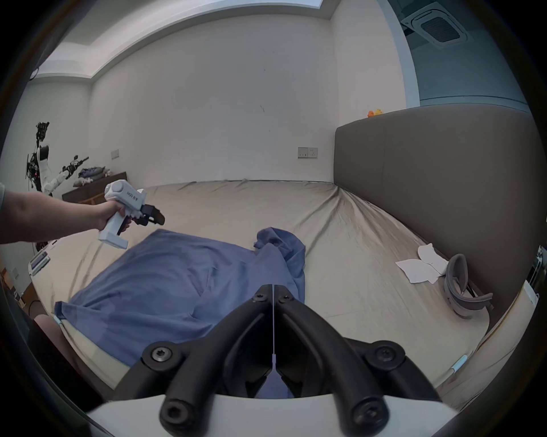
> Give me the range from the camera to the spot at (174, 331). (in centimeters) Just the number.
17.9
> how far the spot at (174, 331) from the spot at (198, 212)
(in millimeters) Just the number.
613
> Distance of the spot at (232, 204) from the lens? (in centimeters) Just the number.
80.1
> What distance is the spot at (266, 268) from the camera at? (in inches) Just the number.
12.6
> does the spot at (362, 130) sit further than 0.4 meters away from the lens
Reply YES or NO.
YES
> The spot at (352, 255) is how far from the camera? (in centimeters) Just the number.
40.4
